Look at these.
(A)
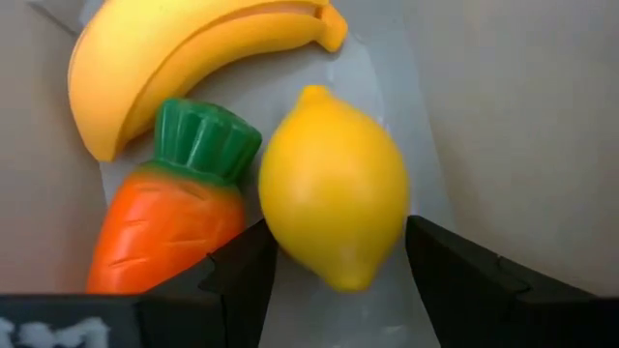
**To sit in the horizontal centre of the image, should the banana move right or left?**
right

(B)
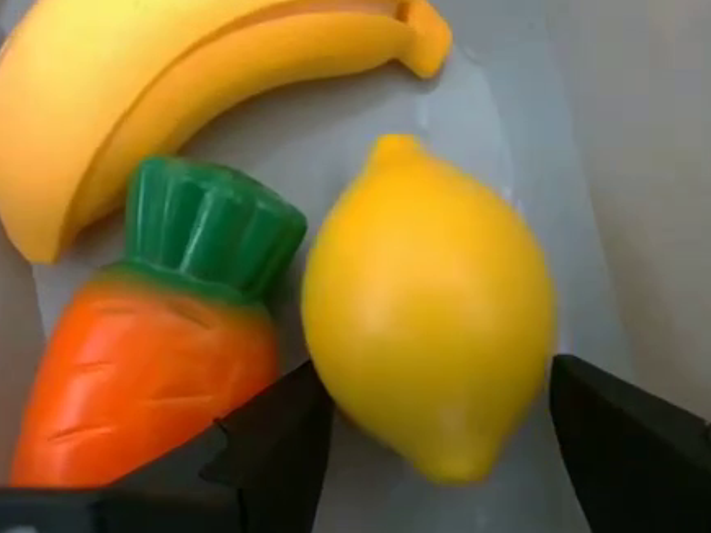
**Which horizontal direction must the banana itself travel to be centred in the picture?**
right

